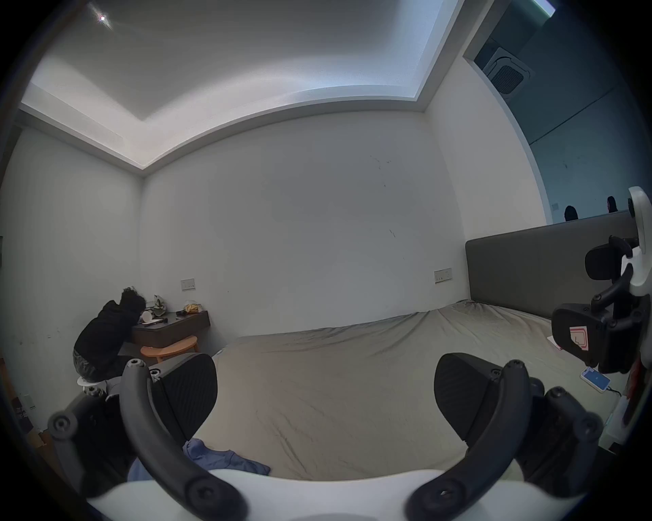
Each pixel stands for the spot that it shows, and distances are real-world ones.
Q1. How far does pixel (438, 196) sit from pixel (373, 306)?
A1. It's about 1.08 meters.

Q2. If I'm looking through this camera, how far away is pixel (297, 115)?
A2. Around 1.42 meters.

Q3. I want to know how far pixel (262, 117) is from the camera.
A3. 1.34 meters or so.

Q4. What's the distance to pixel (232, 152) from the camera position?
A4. Somewhere near 1.46 meters.

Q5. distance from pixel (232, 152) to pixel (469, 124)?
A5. Looks like 2.00 meters.

